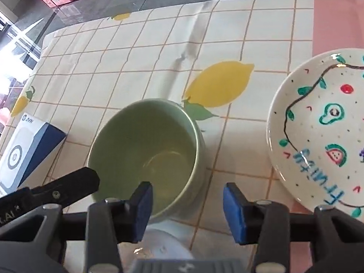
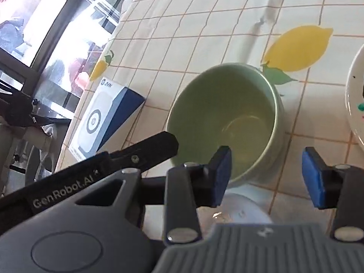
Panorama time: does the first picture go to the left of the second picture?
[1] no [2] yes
1
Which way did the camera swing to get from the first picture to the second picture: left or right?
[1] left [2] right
1
